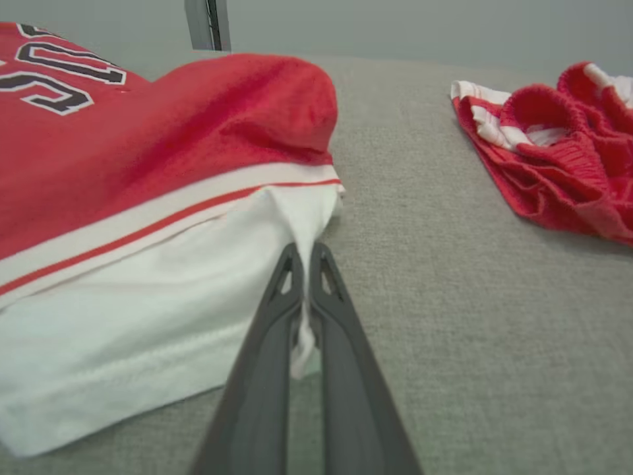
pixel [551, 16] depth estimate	56 cm
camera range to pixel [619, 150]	16 cm
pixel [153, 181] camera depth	13 cm
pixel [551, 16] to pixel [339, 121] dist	63 cm
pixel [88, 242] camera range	11 cm
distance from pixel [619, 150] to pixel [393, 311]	15 cm
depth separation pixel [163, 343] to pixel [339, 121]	11 cm
